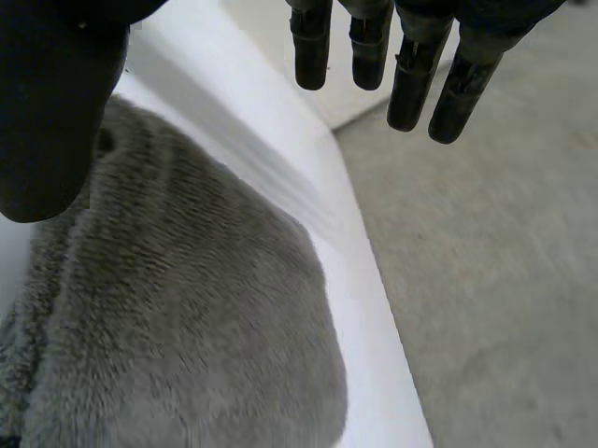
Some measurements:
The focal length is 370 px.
> What's the camera's distance to the spot at (494, 228)?
[A] 64 centimeters
[B] 300 centimeters
[C] 138 centimeters
A
> What's the camera's distance to the spot at (365, 193)?
[A] 49 centimeters
[B] 29 centimeters
[C] 82 centimeters
C
> What's the camera's distance to the spot at (592, 104)?
[A] 91 centimeters
[B] 63 centimeters
B
